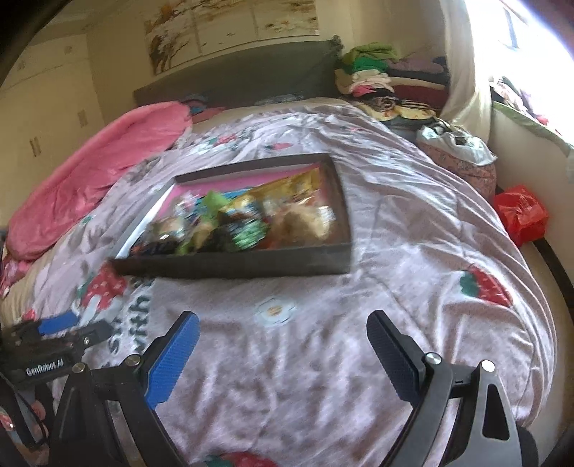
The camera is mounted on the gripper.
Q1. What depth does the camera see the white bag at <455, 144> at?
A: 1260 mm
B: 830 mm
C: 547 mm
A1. B

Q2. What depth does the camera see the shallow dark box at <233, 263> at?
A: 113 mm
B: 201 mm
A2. B

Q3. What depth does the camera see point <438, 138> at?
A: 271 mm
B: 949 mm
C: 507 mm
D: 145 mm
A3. B

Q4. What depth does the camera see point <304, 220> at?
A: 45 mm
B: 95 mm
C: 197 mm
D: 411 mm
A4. C

